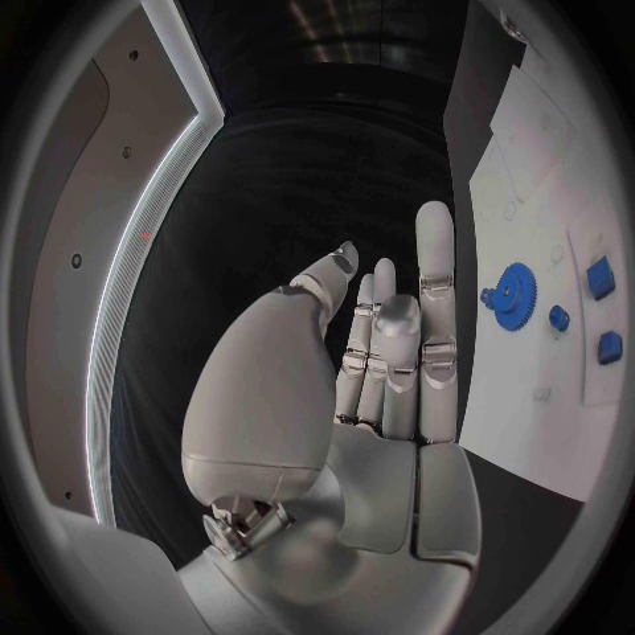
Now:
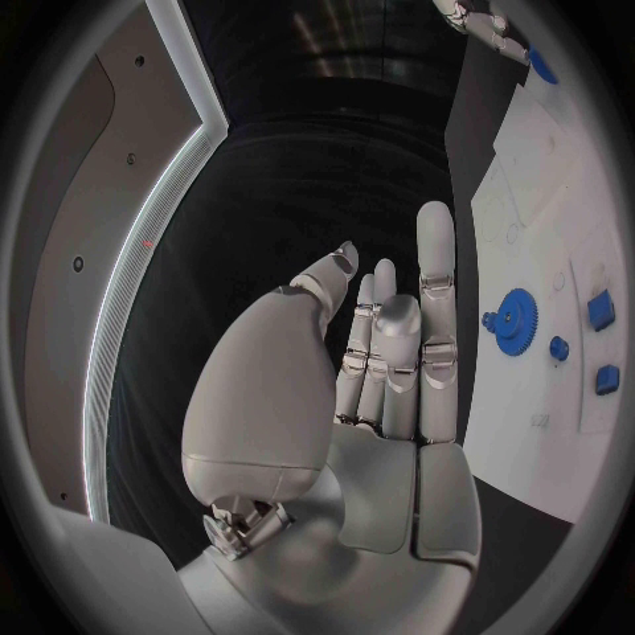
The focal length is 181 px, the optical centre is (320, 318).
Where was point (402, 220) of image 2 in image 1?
[401, 206]
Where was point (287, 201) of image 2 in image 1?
[285, 189]
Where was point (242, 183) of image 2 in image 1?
[240, 173]
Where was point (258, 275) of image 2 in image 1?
[257, 263]
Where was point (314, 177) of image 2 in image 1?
[312, 165]
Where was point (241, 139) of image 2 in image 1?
[237, 128]
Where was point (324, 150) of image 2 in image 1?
[322, 138]
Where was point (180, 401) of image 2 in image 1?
[181, 392]
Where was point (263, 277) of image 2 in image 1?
[262, 264]
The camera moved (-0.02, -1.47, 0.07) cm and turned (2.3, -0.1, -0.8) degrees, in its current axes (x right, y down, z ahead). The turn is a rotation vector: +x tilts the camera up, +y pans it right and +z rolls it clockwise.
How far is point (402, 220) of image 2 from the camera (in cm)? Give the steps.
In image 1: (401, 206)
Lens distortion: too large to triangulate
Depth by eye ≈ 63.6 cm
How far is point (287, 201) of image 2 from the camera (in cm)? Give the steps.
In image 1: (285, 189)
Lens distortion: too large to triangulate
Depth by eye ≈ 74.9 cm
